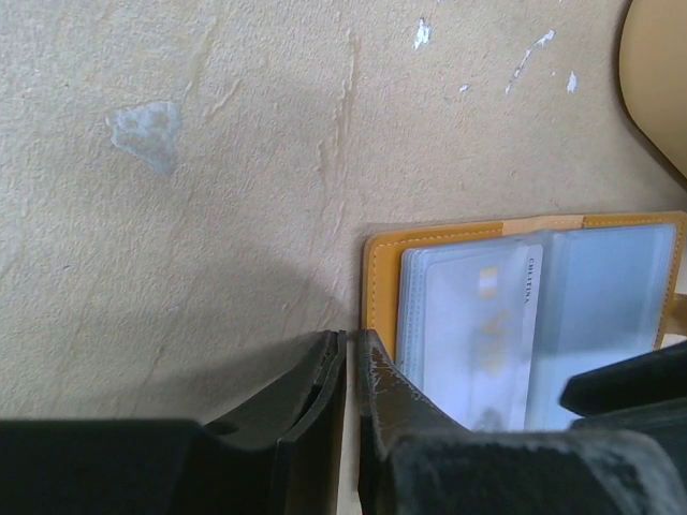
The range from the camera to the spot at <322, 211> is 140 millimetres.
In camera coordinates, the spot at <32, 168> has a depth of 108 millimetres.
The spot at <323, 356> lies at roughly 114 millimetres from the camera.
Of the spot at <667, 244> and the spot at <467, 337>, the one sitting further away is the spot at <667, 244>.
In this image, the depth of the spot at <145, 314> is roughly 126 millimetres.
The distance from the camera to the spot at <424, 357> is 159 millimetres.
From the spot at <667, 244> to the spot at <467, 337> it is 112 millimetres.
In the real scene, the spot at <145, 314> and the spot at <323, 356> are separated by 50 millimetres, point to point.
